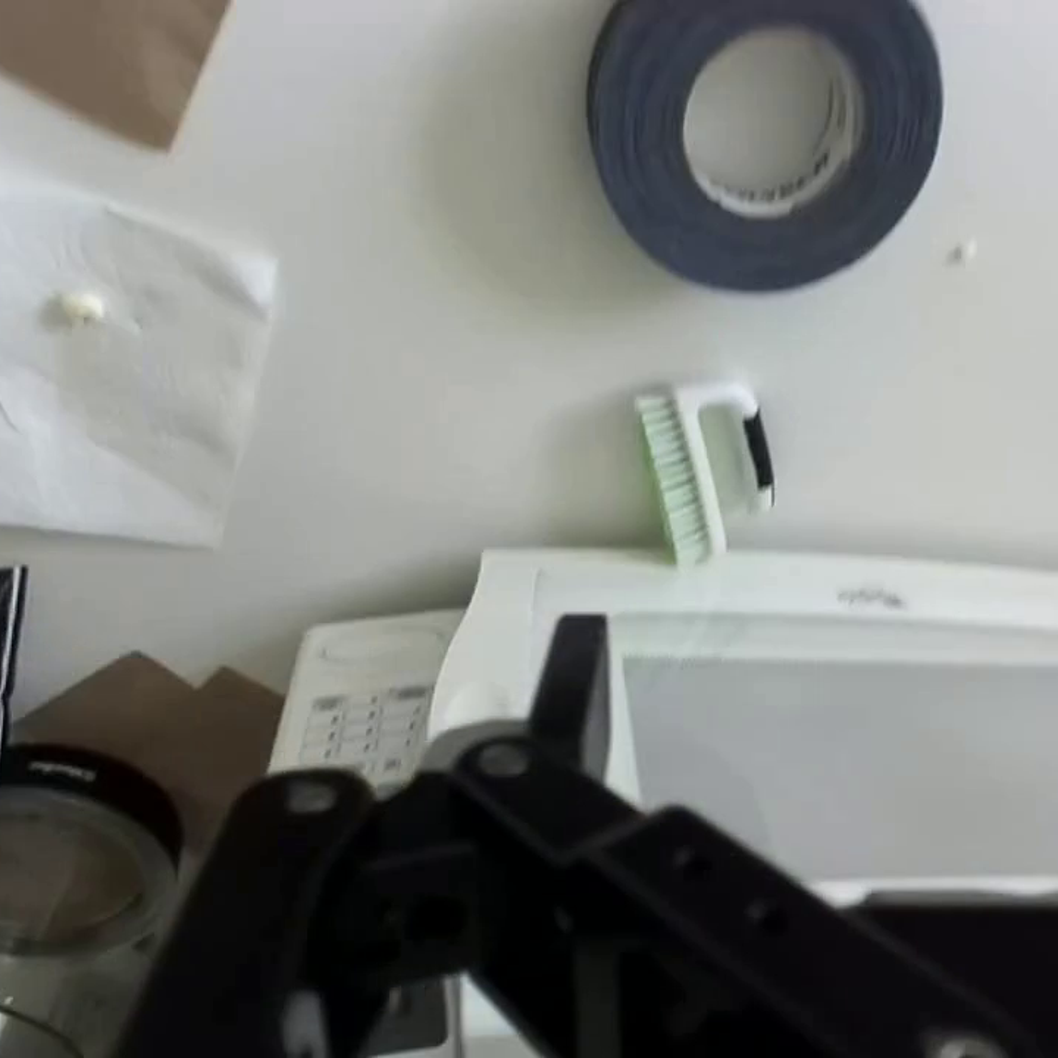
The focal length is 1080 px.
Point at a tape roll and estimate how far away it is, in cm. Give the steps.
Location: (764, 237)
Edge pixels: (592, 145), (936, 145)
Size in pixels = 936 - 592 = 344 px
Physical size ≈ 15.0 cm
Depth = focal length · physical size / size in pixels = 1080 · 15.0 / 344 = 47.1 cm
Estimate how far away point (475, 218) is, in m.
0.510
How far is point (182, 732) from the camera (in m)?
0.664
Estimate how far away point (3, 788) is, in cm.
60.8
